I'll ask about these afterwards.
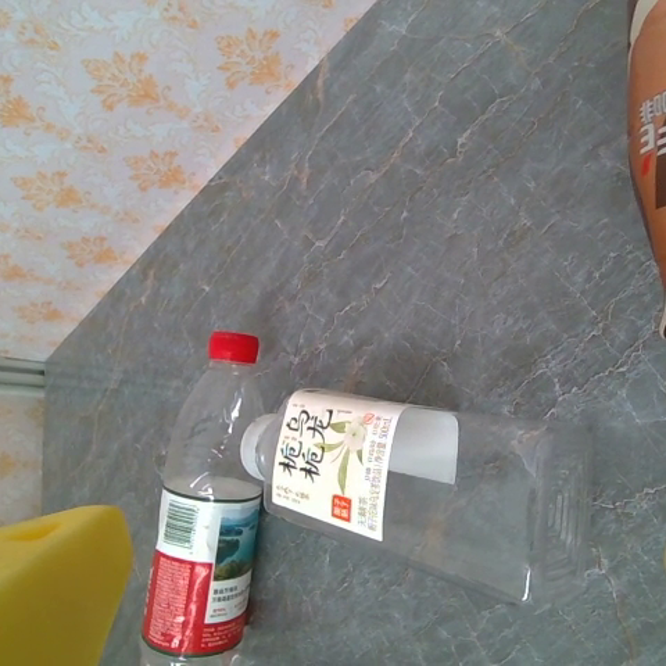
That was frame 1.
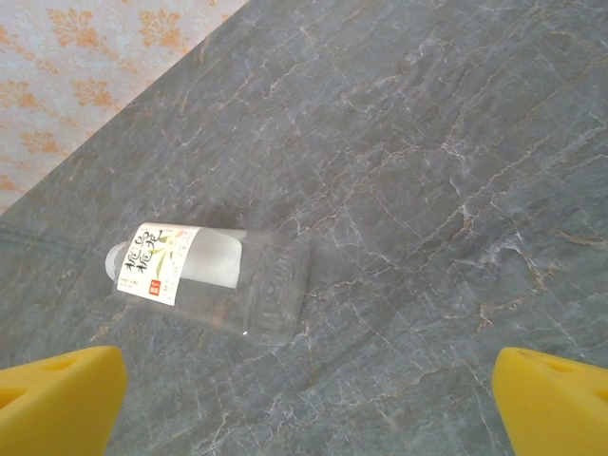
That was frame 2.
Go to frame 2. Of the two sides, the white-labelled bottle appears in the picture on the left.
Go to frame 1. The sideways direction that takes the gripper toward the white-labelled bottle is right.
